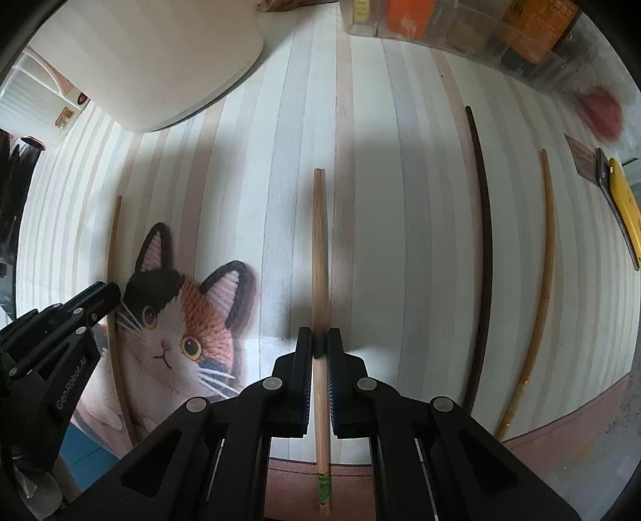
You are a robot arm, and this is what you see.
Operator: What's the depth of the light chopstick @ (319,257) in this frame in m? Not visible? Then just say 'unknown'.
Robot: approx. 0.134 m
